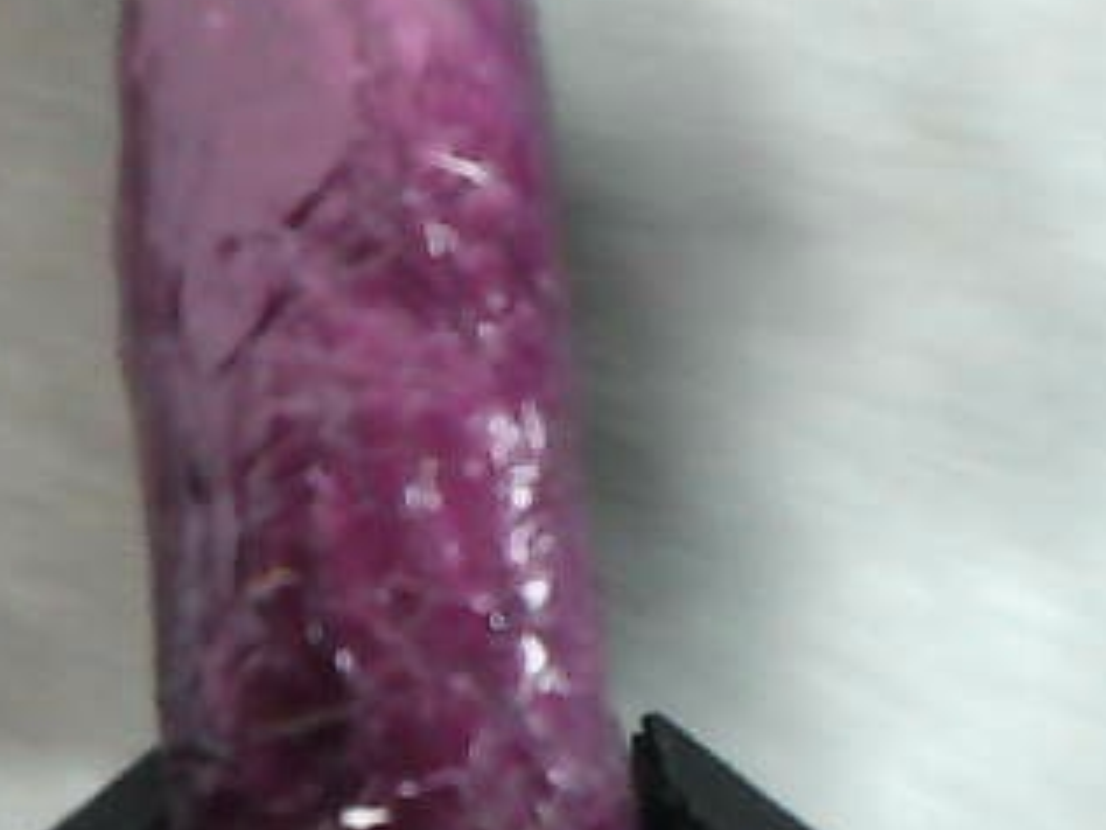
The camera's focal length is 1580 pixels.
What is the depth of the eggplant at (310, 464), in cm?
9.6
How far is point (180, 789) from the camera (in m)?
0.097
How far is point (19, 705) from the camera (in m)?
0.141
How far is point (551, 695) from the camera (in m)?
0.093
